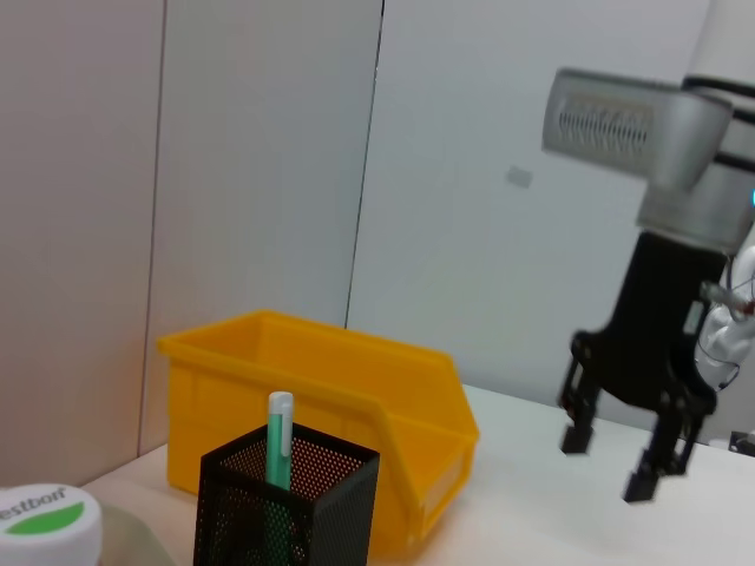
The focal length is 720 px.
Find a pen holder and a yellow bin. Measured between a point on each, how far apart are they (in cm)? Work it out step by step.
Pen holder: at (289, 501), depth: about 35.5 cm
Yellow bin: at (320, 402), depth: about 48.3 cm
Offset in the image plane: about 2.8 cm
Depth offset = 48.3 - 35.5 = 12.8 cm
Total distance = sqrt(offset in the image plane^2 + depth offset^2) = sqrt(2.8^2 + 12.8^2) = 13.1 cm
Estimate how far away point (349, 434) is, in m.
0.48
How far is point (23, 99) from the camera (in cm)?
43.3
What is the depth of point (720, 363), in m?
1.92
